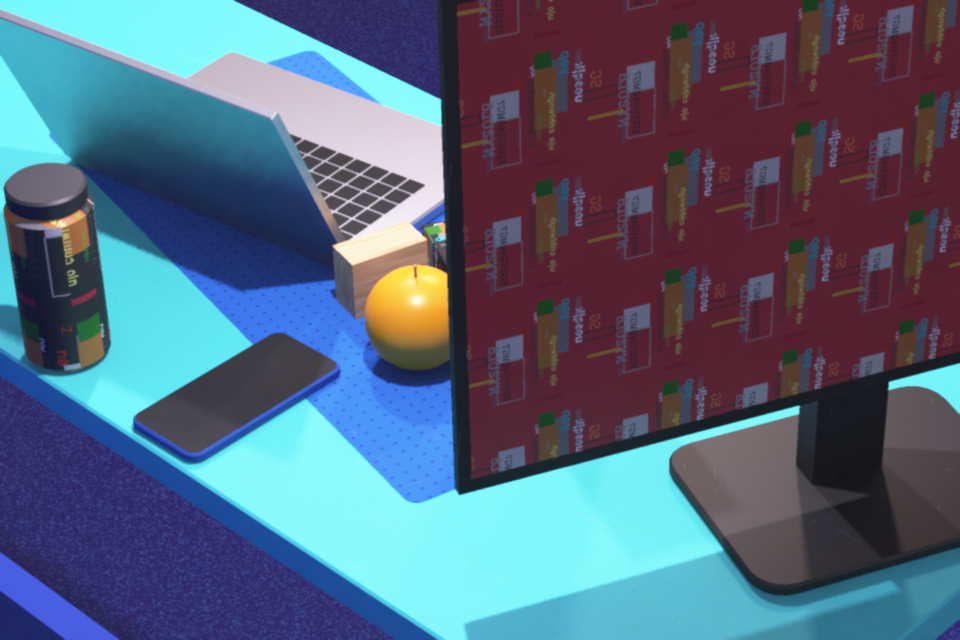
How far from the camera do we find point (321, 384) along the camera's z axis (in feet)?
6.165

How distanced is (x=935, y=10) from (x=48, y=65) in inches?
30.28

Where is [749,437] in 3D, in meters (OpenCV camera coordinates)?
(0.193, 0.084, 1.805)

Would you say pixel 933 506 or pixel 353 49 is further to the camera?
pixel 353 49

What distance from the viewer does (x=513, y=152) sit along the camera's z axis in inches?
59.00

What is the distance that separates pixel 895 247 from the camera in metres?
1.654

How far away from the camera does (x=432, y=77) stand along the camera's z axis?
3963 mm

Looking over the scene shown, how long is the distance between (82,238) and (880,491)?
1.984 ft

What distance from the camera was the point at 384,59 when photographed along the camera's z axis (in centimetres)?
401.4

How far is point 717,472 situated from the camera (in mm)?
1773

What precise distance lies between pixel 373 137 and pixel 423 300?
0.340 meters

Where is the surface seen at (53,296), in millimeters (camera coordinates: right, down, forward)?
(-315, -17, 1860)

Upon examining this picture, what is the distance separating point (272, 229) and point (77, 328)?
0.209m

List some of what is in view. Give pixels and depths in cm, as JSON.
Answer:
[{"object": "phone", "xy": [236, 396], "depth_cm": 186.2}, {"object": "laptop", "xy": [233, 140], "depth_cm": 191.7}]

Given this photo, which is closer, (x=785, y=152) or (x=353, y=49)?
(x=785, y=152)

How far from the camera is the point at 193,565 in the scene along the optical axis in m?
3.003

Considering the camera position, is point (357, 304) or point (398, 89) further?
point (398, 89)

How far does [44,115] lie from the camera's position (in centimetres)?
210.5
